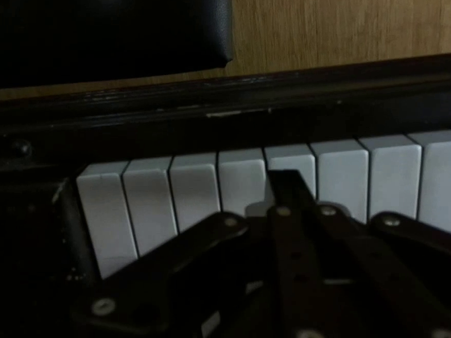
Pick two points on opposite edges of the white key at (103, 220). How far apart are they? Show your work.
Actual size ≈ 2.2 cm
Edges: (86, 222), (128, 218)
Size in pixels = √((128 − 86)² + (222 − 218)²) = 42 px
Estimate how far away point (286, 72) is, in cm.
22.9
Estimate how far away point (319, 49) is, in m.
0.88
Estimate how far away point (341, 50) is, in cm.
87.3
